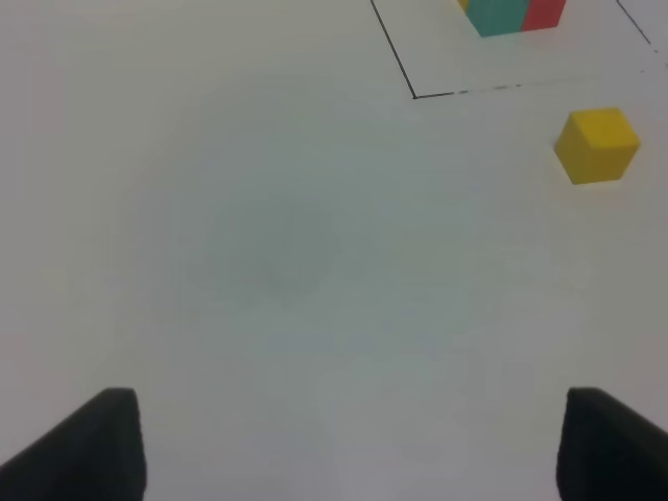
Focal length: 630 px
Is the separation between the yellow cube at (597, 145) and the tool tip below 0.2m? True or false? false
